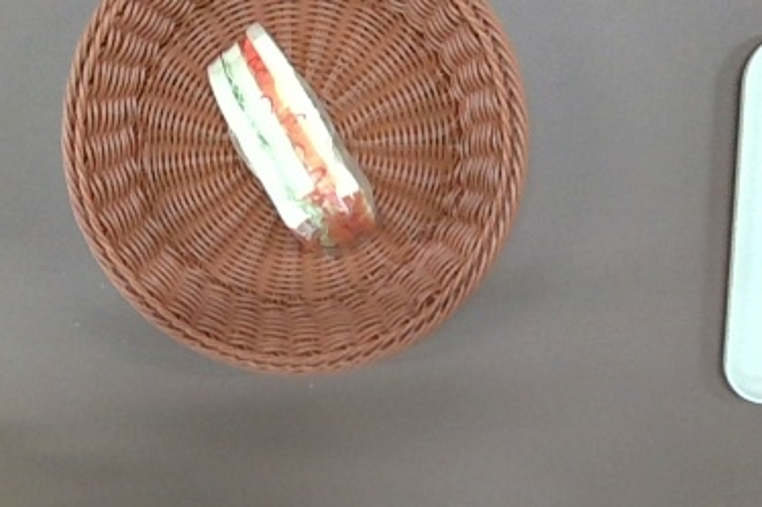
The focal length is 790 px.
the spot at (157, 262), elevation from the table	27 mm
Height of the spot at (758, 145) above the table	0 mm
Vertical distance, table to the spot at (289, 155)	115 mm
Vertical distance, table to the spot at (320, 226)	125 mm
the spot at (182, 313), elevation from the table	45 mm
